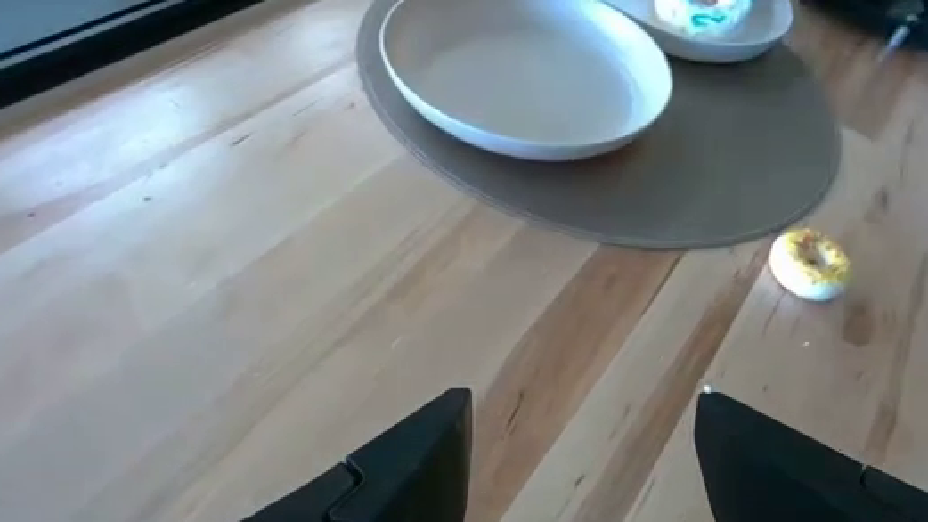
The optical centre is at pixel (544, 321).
Query: Find the displacement vector from the gripper fingertips to the yellow donut, in cm, with components along the camera axes, x right, y down, z forward.
Result: (15.0, -5.8, 24.0)
